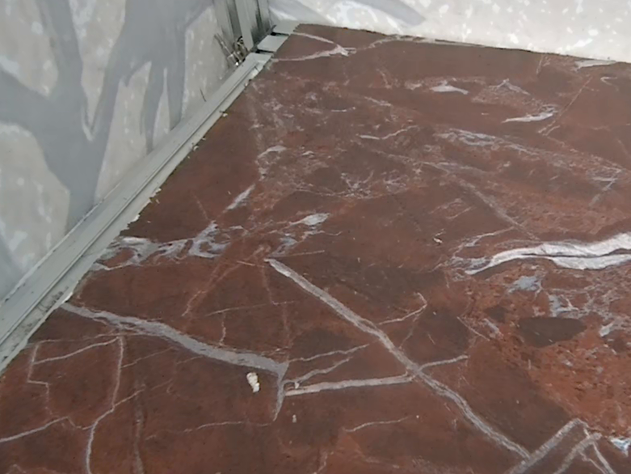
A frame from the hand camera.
whether the spot at pixel (349, 395) is farther from the viewer than the spot at pixel (254, 286)
Reply YES or NO.
NO
How far from the camera would you say the spot at pixel (508, 153) is?
30 centimeters
the depth at the spot at pixel (10, 23)?
32 centimeters
Checking: how far is the spot at pixel (324, 131) from my camera right now?
33 centimeters
